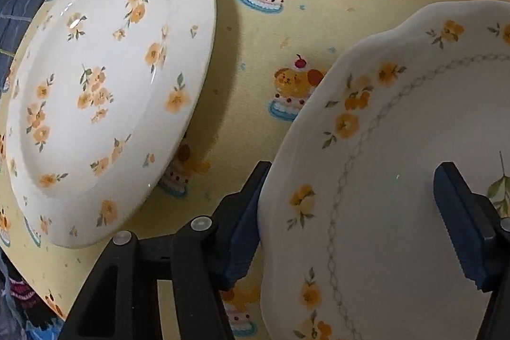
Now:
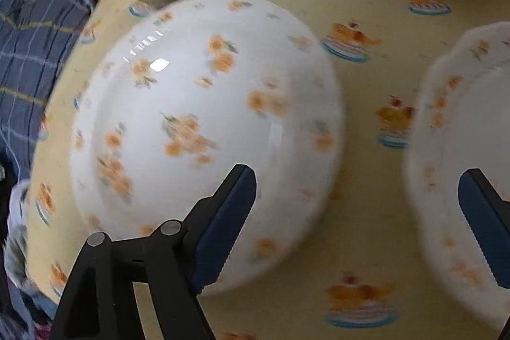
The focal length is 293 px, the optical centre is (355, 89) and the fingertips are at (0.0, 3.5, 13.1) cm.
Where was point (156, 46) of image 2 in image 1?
out of view
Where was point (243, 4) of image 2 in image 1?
out of view
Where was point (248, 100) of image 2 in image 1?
[147, 52]
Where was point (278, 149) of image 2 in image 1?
[149, 105]
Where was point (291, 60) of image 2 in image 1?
[183, 6]
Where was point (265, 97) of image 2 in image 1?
[158, 48]
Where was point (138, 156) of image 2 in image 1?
[57, 106]
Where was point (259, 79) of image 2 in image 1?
[159, 29]
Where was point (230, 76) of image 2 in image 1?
[138, 26]
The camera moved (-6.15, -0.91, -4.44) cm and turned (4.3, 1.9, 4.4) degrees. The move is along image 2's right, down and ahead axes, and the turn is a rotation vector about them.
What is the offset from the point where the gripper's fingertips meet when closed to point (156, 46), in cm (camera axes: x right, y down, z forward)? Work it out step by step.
In image 1: out of view, so can't triangulate
Estimated depth ≈ 18.8 cm
Right of the camera ≈ -15.5 cm
Down from the camera ≈ -3.3 cm
Offset = (right, down, depth) − fingertips = (-15.5, -3.3, 18.8) − (0.0, 3.5, 13.1) = (-15.5, -6.8, 5.7) cm
Between the fingers? no
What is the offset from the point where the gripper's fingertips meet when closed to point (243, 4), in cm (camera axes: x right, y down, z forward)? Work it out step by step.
In image 1: out of view, so can't triangulate
Estimated depth ≈ 19.4 cm
Right of the camera ≈ -8.1 cm
Down from the camera ≈ -6.1 cm
Offset = (right, down, depth) − fingertips = (-8.1, -6.1, 19.4) − (0.0, 3.5, 13.1) = (-8.1, -9.6, 6.3) cm
Between the fingers? no
